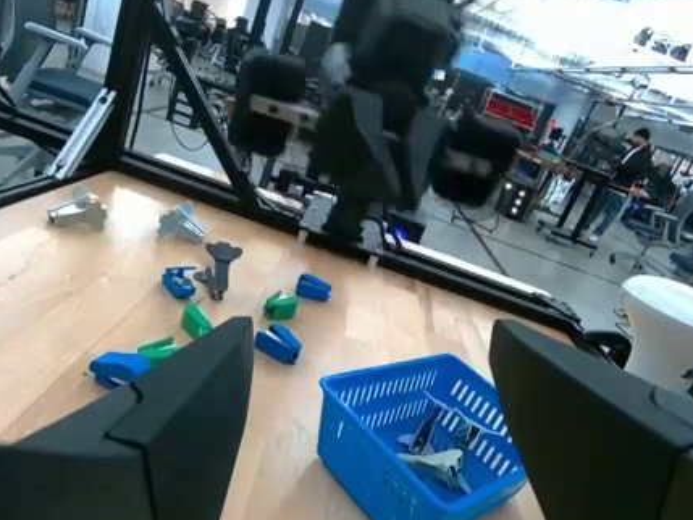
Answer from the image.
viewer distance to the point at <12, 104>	766 millimeters
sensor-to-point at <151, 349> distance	370 millimeters
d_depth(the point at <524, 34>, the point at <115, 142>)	3673 millimeters
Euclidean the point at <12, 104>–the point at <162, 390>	881 millimeters
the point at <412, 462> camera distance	383 millimeters
